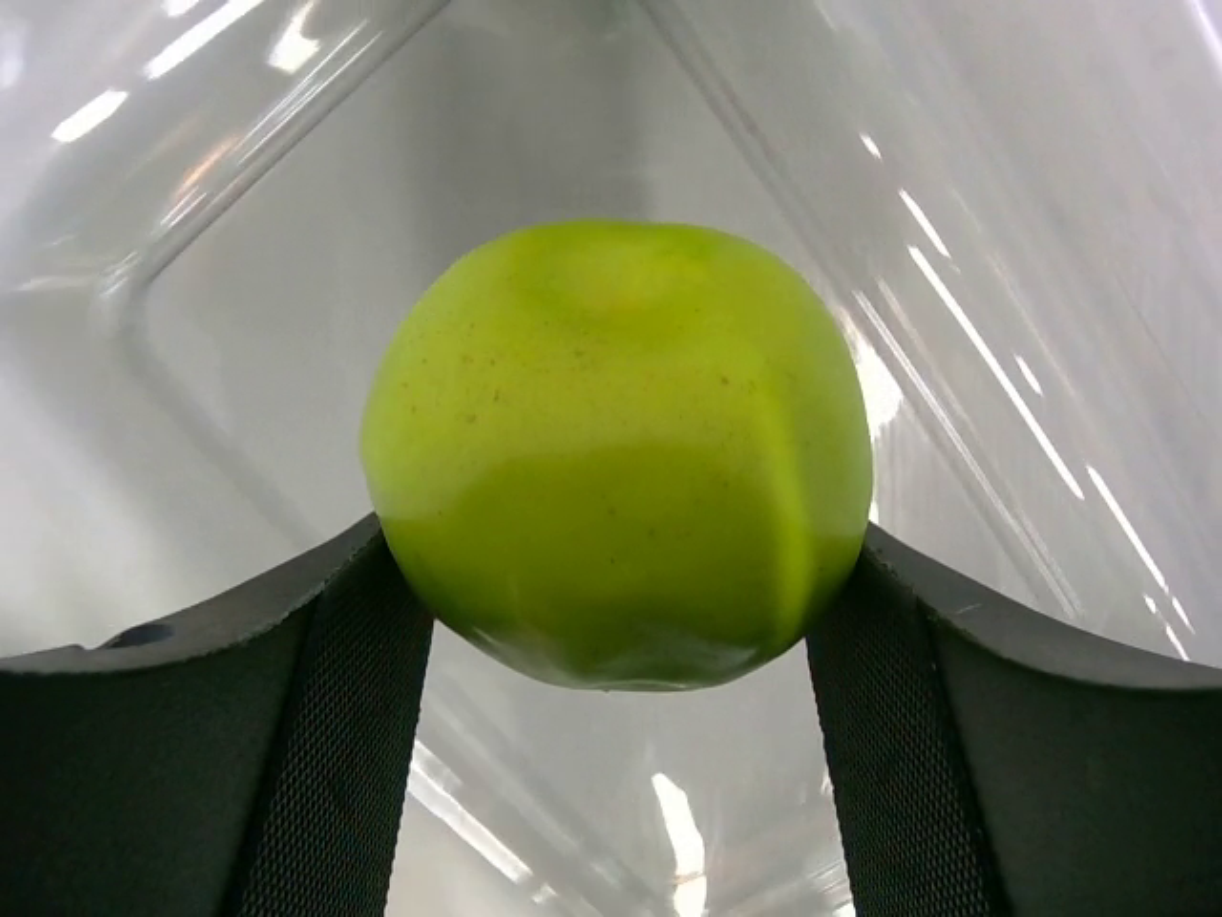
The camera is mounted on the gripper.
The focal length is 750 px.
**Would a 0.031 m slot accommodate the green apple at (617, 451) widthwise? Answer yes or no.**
No

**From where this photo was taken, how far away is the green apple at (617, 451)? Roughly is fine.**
Close to 9 cm.

